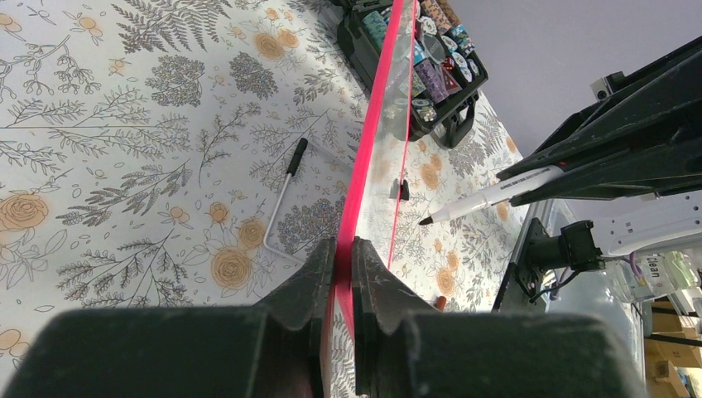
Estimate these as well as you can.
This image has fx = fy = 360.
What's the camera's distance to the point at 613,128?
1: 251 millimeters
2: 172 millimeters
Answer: 2: 172 millimeters
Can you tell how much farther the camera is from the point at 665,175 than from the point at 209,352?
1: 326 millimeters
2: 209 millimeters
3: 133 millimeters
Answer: 3: 133 millimeters
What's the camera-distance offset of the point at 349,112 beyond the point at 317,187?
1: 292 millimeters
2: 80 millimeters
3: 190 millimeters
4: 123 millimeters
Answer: 2: 80 millimeters
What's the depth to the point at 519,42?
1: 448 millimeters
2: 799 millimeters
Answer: 2: 799 millimeters
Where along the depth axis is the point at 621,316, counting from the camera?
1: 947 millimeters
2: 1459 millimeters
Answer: 1: 947 millimeters
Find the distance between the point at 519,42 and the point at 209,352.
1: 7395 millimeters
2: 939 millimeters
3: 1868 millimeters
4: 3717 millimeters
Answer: 2: 939 millimeters
